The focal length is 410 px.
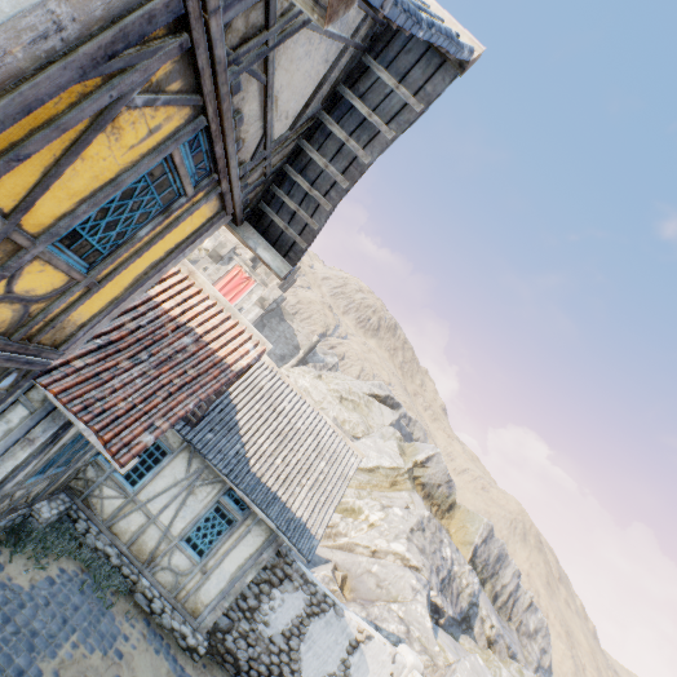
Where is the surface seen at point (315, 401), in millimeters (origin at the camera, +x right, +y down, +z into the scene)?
(-2511, 6380, 43631)

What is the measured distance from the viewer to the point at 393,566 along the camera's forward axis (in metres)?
21.1

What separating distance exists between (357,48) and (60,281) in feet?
13.8

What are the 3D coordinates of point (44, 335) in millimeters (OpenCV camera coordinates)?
(-3217, -46, 4378)

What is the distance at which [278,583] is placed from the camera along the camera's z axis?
453 inches

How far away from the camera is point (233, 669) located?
11.2 metres

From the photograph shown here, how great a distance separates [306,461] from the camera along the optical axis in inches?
493

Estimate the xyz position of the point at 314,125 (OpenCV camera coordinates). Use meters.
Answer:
(-0.34, -2.92, 5.46)

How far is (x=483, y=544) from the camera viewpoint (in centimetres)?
3268

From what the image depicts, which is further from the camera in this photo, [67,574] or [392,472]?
[392,472]

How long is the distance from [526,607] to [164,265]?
134 feet

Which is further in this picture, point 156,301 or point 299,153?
point 156,301

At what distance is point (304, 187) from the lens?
19.1 feet

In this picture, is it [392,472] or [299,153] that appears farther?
[392,472]

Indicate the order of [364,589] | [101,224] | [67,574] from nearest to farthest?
[101,224]
[67,574]
[364,589]

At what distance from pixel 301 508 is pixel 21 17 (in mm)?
11491

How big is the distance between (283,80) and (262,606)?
40.2 feet

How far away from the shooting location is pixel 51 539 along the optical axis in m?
9.22

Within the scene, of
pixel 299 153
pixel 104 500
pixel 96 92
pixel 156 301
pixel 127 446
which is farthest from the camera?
pixel 104 500

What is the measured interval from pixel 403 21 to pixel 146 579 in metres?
12.4

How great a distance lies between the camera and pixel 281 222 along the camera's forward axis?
6.19m

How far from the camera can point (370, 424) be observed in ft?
138

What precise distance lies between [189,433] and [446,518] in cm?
2961
